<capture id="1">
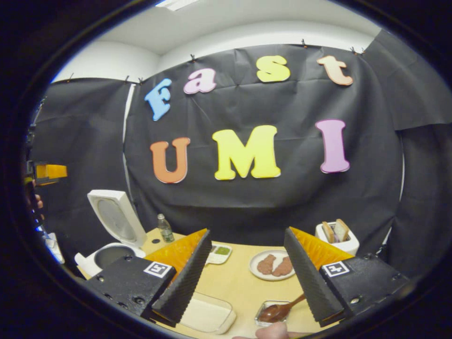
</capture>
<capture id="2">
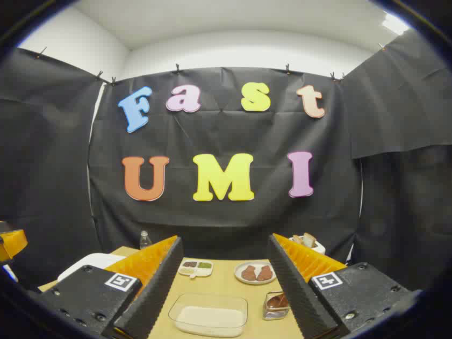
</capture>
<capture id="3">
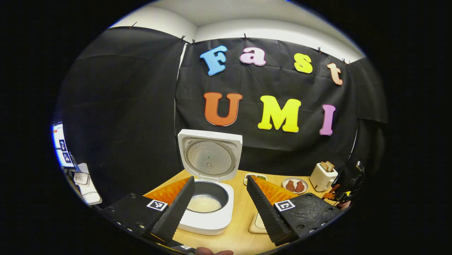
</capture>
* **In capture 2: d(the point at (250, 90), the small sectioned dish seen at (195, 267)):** 1.253 meters.
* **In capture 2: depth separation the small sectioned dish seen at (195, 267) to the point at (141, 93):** 0.317 meters.
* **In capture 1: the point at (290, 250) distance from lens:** 0.112 meters.
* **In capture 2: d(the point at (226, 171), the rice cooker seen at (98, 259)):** 0.842 meters.
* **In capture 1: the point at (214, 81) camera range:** 0.824 meters.
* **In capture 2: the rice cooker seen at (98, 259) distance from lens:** 0.430 meters.
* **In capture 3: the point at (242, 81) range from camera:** 0.787 meters.
